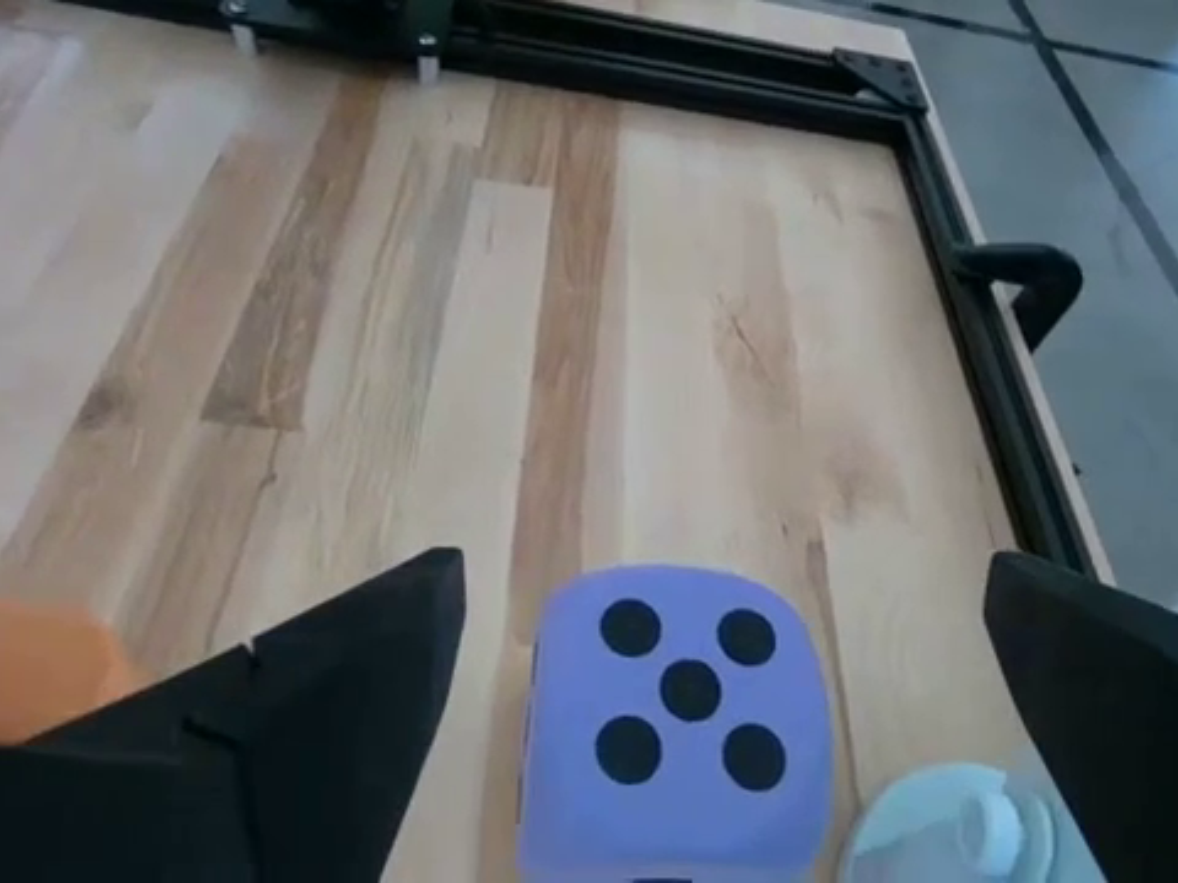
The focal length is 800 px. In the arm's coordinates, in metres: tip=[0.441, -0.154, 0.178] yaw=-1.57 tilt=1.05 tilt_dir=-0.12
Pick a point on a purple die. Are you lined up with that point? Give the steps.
Purple die: pixel (690, 722)
Where the gripper would land, going straight down: (606, 797)
Gap right in the image ≈ 0.021 m
Gap up in the image ≈ 0.019 m
Image right, in the arm's axes = (cos(yaw), sin(yaw)) = (cos(-1.57), sin(-1.57)) = (0.001, -1.000)
Image up, in the arm's axes = (-sin(yaw), cos(yaw)) = (1.000, 0.001)
Move = gap right · image right + gap up · image up = 0.021 · (0.001, -1.000) + 0.019 · (1.000, 0.001) = (0.019, -0.021) m
Target = tip + move = (0.441, -0.154) + (0.019, -0.021) = (0.460, -0.175) m
Distance to move = √(0.019² + (-0.021)²) = 0.028 m
Lined up (within 0.02 m)? 0.028 ≥ 0.02, so no
